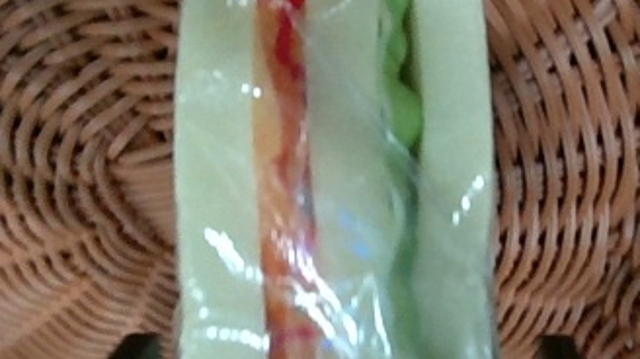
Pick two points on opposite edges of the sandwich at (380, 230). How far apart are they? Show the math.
Actual size ≈ 4.9 cm
Opposite edges: (177, 235), (493, 228)
Apparent size = √((493 − 177)² + (235 − 228)²) = 316 px
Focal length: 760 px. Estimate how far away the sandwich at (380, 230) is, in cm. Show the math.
Depth = focal length × actual size / apparent size = 760 × 4.9 / 316 = 11.8 cm
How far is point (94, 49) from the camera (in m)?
0.162
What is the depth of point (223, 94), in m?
0.118
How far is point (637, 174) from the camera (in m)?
0.179
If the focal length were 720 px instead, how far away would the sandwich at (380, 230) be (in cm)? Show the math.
Depth = focal length × actual size / apparent size = 720 × 4.9 / 316 = 11.2 cm
